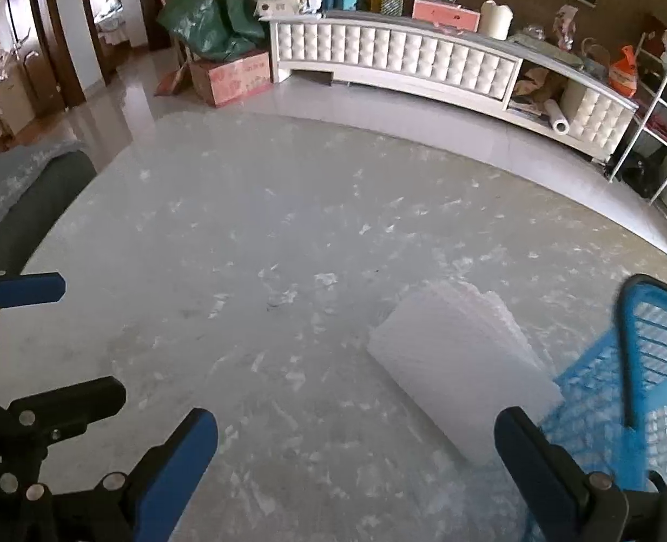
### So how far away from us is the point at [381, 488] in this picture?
Maybe 17.0 cm.

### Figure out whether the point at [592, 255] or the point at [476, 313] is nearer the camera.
It looks like the point at [476, 313] is nearer.

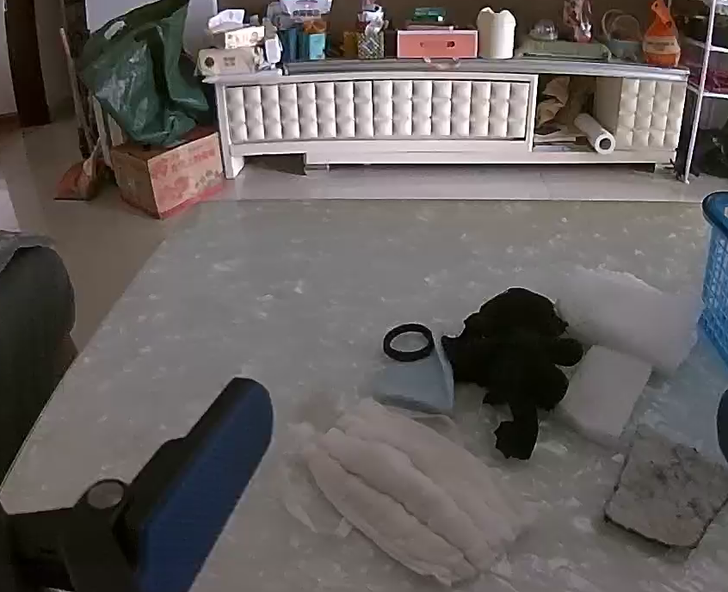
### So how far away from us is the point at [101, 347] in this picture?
Maybe 48.4 cm.

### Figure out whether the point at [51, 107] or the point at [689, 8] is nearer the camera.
It looks like the point at [689, 8] is nearer.

